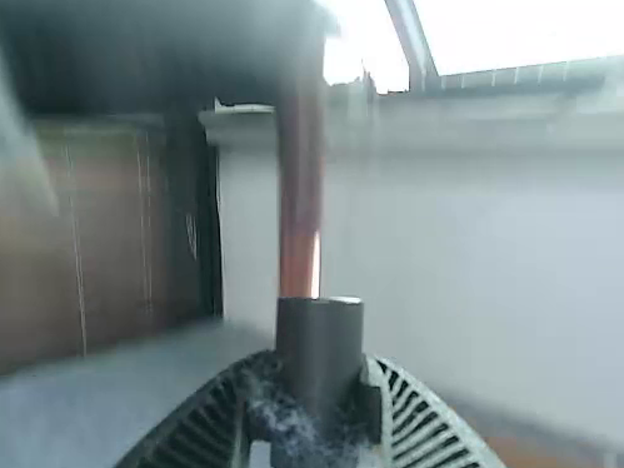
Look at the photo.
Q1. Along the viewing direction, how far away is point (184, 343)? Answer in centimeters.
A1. approx. 73.3 cm

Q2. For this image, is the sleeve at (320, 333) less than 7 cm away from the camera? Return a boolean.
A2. false

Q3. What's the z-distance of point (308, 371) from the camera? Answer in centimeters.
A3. approx. 11.4 cm

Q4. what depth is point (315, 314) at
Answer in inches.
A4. approx. 4.6 in

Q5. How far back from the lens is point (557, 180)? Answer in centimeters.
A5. approx. 46.8 cm

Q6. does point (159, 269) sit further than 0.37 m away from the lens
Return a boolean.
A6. true

